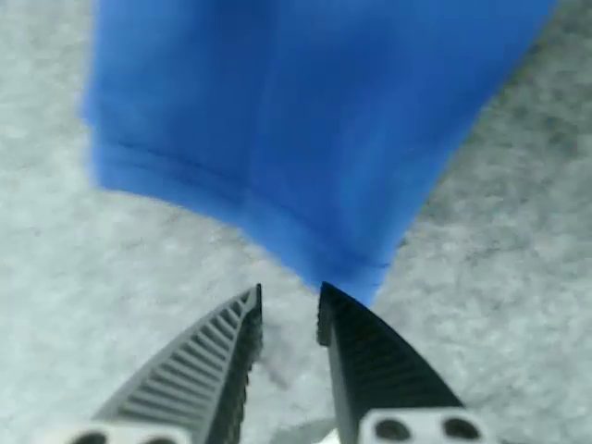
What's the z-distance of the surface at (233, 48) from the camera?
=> roughly 14.7 cm
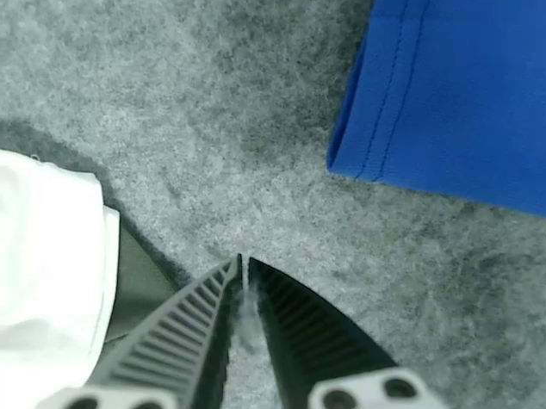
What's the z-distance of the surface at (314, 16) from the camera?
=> roughly 13.6 cm
